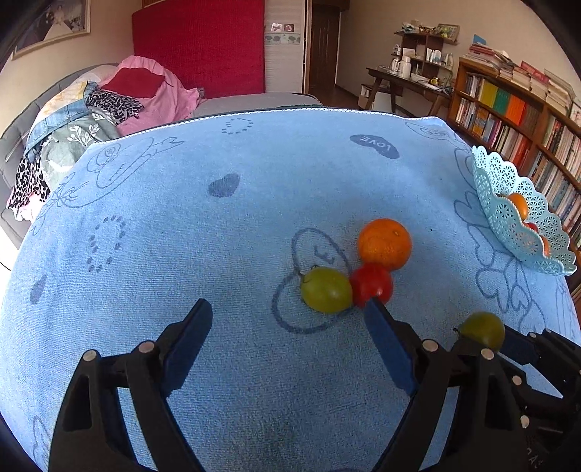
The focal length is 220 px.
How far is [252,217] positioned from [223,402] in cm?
13.6

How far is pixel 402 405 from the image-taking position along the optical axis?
9.2cm

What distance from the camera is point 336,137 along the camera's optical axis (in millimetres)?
285

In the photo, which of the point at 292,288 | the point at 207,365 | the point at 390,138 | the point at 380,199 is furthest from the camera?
the point at 390,138

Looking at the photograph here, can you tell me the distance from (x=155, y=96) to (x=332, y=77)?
178.97 inches

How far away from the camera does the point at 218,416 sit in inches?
3.49

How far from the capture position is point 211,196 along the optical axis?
0.192m

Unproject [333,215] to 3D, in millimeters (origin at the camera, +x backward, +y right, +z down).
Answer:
(-185, 38, -21)

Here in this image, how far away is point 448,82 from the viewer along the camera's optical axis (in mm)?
1227

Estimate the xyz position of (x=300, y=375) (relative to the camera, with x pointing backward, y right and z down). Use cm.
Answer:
(-10.8, 0.7, 7.5)

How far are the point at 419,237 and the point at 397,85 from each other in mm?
2857

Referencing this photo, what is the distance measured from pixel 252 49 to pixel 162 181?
2.865 meters

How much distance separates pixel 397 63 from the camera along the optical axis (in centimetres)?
147.4

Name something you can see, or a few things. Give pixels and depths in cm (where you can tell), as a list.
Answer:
- basket [500, 189]
- red tomato [372, 285]: 12.3 cm
- blue towel [218, 235]: 16.5 cm
- yellow-green tomato [326, 289]: 12.0 cm
- bookshelf [515, 109]

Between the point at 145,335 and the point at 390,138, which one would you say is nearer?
the point at 145,335

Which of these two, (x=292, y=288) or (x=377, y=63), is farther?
(x=377, y=63)

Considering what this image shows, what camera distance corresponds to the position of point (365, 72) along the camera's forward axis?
9.151 ft

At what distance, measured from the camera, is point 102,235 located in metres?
0.157
